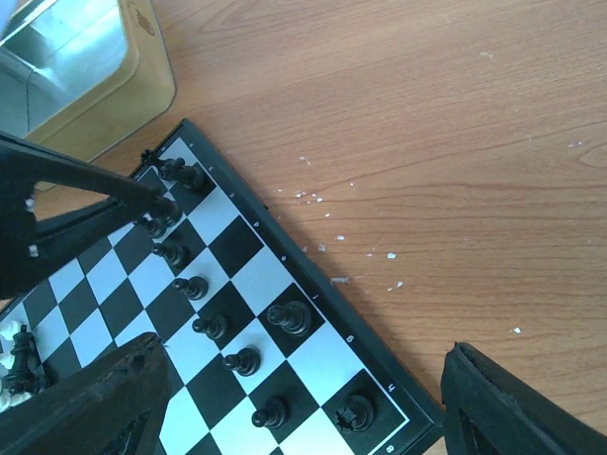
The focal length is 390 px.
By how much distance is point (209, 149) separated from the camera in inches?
11.53

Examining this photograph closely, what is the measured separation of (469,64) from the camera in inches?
9.84

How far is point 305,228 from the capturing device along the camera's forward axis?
260 mm

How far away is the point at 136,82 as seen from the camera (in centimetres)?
31.4

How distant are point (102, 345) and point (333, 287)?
17.4cm

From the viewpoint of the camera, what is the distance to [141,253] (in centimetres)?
28.6

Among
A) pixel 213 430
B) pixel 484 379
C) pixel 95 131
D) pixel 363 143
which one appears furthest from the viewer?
pixel 95 131

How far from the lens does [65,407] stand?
0.058 meters

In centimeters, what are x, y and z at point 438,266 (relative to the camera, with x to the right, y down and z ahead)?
(7.7, 2.2, 22.1)

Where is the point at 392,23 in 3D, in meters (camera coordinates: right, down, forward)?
(0.066, -0.151, 0.283)

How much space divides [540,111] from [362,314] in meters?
0.159

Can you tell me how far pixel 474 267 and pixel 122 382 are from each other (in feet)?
0.626

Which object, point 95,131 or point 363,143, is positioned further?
point 95,131

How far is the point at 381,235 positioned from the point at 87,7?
41.4 cm

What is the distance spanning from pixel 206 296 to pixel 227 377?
53mm

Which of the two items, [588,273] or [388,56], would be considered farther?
[388,56]

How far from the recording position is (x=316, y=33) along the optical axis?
308mm

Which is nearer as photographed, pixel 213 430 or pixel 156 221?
pixel 213 430

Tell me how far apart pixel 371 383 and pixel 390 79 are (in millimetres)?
198

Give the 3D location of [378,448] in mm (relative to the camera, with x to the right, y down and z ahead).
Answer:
(37, 109, 190)

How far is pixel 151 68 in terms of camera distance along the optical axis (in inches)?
12.84

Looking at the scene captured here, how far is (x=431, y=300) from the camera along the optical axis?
0.711 ft

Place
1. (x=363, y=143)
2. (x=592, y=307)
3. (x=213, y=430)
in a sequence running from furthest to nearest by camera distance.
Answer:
(x=363, y=143) > (x=213, y=430) > (x=592, y=307)
